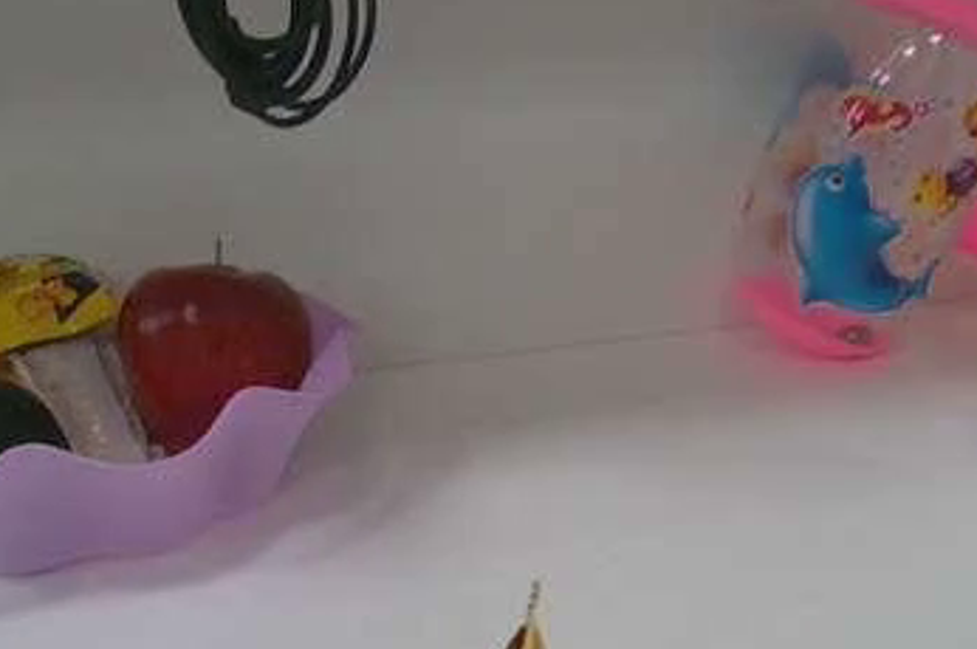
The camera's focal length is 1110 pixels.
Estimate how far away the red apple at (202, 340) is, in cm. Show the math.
True size ≈ 7.1 cm
Edge pixels: (129, 382), (291, 291)
Apparent size = √((291 - 129)² + (382 - 291)²) = 186 px
Depth = focal length · true size / apparent size = 1110 · 7.1 / 186 = 42.4 cm
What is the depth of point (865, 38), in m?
0.514
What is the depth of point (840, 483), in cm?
43.0
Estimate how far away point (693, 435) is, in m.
0.476
